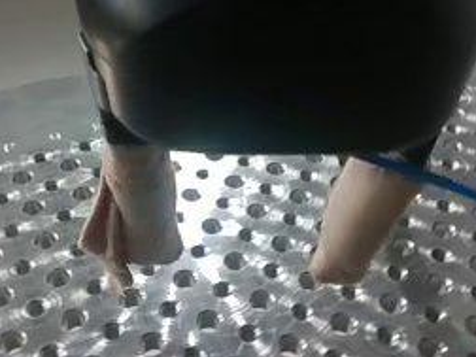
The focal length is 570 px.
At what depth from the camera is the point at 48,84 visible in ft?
0.97

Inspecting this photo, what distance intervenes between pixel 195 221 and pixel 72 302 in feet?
0.19

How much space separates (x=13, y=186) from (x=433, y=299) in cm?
16.9

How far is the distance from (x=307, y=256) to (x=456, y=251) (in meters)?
0.06

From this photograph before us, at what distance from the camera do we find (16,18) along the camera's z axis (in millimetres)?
1901

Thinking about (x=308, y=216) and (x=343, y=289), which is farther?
(x=308, y=216)

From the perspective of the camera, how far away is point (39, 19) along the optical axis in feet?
6.23

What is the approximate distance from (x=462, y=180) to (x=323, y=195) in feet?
0.20

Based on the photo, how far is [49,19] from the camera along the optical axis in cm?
190.1

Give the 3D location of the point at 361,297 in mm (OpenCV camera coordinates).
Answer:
(43, 41, 198)

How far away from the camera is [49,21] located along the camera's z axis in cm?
188.6

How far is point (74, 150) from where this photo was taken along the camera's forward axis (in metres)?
0.26

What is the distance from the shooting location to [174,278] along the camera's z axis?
0.20 metres

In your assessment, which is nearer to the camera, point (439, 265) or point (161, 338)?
point (161, 338)

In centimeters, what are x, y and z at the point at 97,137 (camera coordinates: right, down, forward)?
(-6.5, -1.9, 26.4)

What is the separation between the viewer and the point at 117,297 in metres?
0.19

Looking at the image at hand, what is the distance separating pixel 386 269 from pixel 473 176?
2.84 inches

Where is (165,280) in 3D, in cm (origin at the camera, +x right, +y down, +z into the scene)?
(-2.6, 3.6, 20.1)

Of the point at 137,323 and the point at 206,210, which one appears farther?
the point at 206,210

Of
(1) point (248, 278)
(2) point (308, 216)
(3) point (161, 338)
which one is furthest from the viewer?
(2) point (308, 216)

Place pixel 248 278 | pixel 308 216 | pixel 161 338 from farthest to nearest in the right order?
1. pixel 308 216
2. pixel 248 278
3. pixel 161 338

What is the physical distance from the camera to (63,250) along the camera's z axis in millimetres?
210
